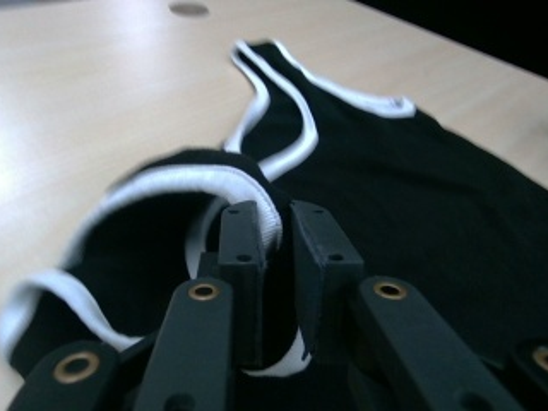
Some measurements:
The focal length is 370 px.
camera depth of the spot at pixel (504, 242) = 24.7cm
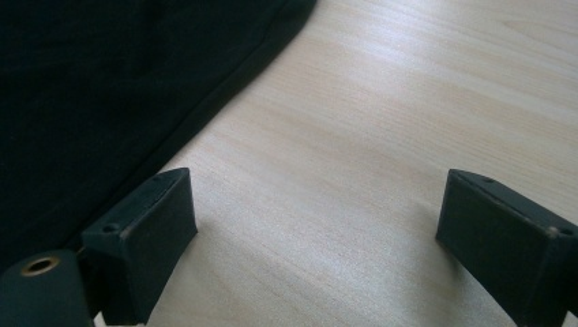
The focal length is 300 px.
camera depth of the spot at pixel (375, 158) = 12.3cm
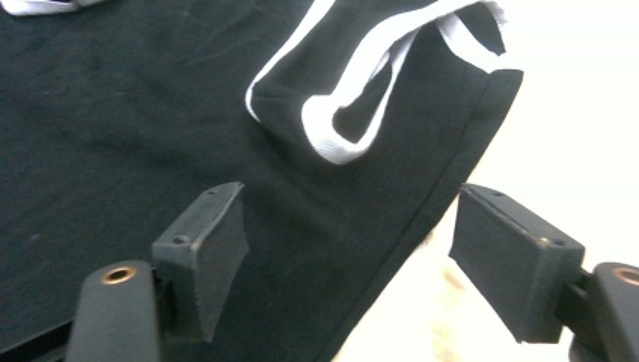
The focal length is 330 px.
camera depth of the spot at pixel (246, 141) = 14.2cm
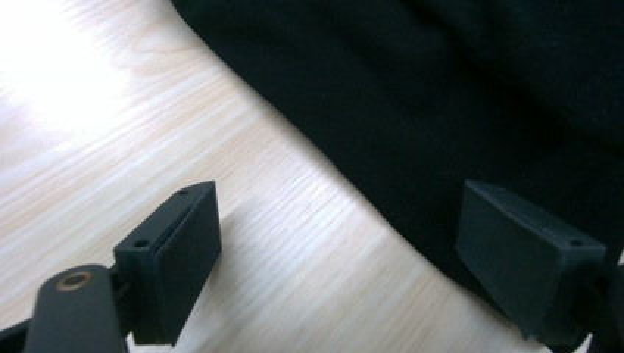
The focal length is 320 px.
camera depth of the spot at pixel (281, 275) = 10.3cm
